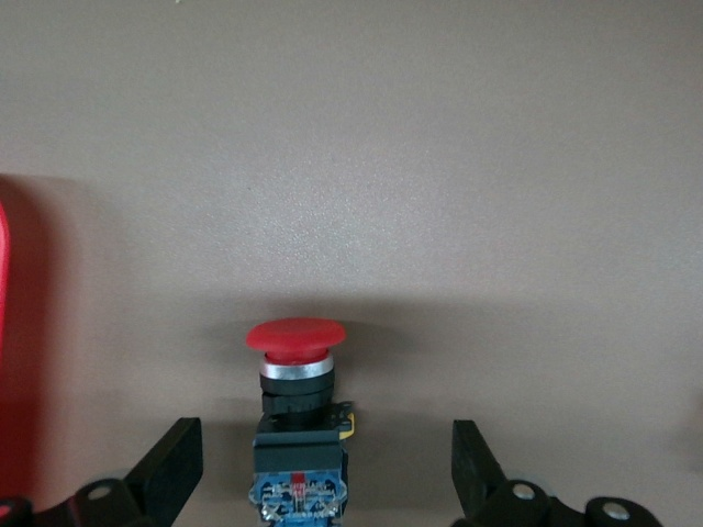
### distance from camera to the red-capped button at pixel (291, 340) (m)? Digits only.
0.160

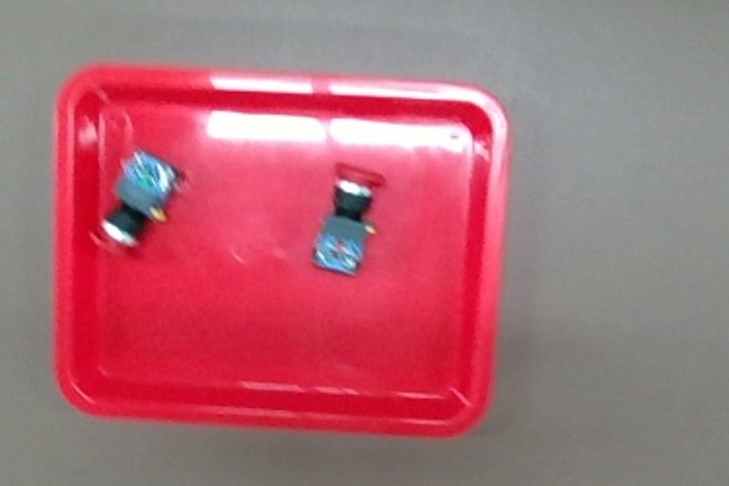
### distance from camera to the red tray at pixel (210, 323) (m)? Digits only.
0.591

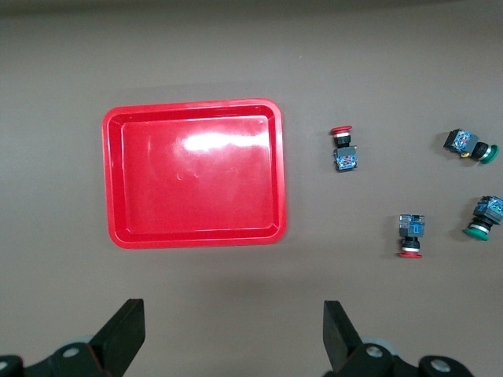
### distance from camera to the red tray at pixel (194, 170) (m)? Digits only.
0.580

